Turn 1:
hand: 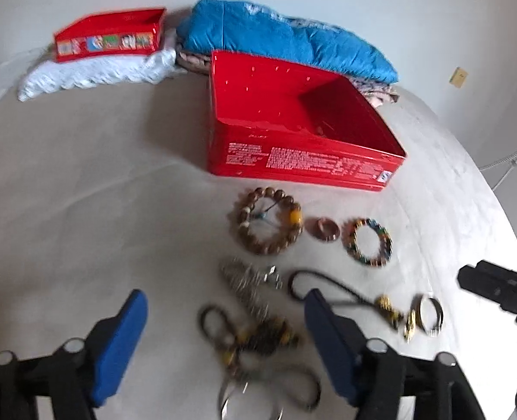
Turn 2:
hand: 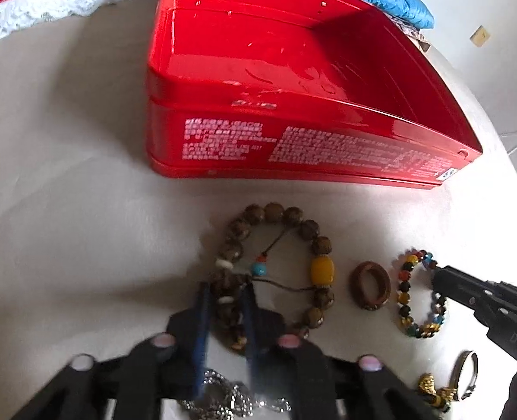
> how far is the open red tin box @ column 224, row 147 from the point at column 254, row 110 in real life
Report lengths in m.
0.027
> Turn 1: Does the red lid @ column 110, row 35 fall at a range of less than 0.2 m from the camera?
no
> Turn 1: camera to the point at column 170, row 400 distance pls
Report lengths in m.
0.147
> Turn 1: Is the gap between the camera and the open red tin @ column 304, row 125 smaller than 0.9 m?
yes
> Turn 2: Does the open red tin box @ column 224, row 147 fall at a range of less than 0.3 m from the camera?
yes
